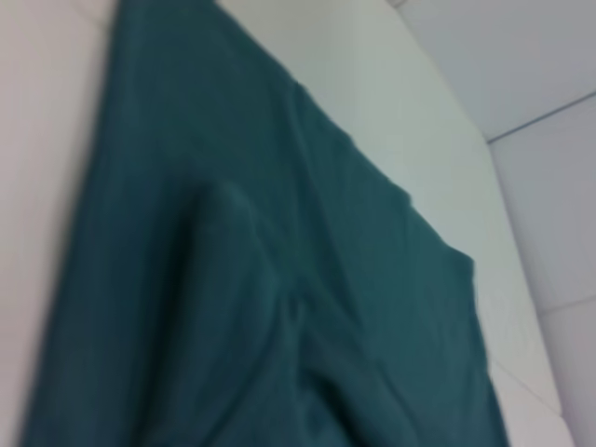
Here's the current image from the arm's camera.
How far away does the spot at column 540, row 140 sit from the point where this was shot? about 113.8 cm
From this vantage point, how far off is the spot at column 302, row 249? about 40.5 cm
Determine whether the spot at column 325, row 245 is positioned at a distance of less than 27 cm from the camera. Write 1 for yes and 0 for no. 0
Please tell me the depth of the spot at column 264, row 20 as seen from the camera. about 51.2 cm
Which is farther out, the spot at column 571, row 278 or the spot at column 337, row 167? the spot at column 571, row 278
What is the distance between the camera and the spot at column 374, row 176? about 58.2 cm
